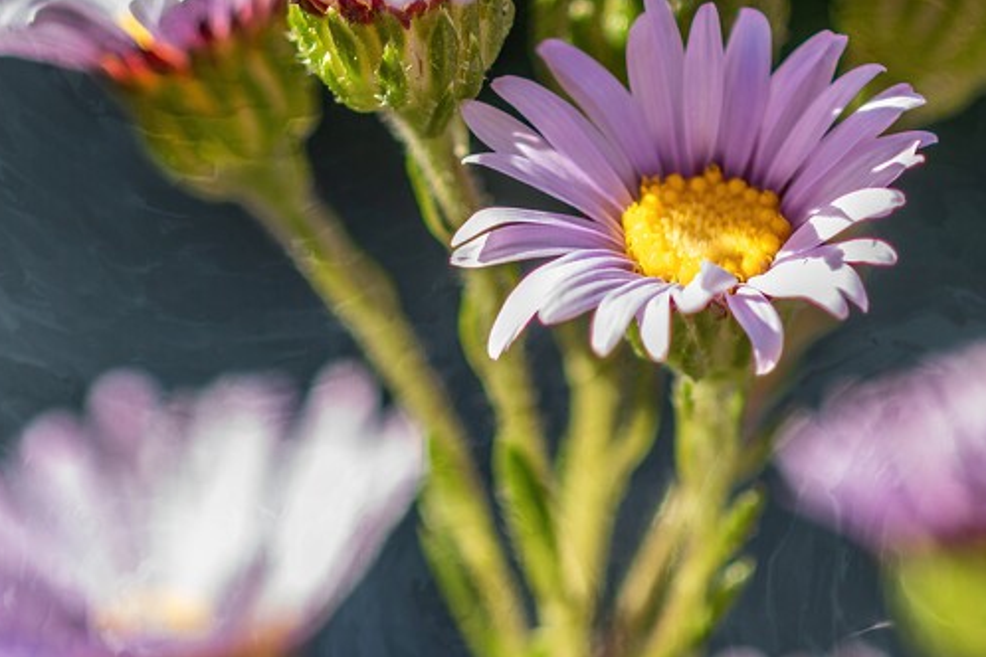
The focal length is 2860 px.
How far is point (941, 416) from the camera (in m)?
0.167
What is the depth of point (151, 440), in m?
0.165
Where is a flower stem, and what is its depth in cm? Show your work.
Location: (410, 392)
Endpoints: (286, 159), (521, 636)
Apparent size = sqrt((521 - 286)**2 + (636 - 159)**2) = 532 px
Real size ~ 2.9 cm
Depth = focal length * real size / apparent size = 2860 * 2.9 / 532 = 15.6 cm
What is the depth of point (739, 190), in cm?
13.7
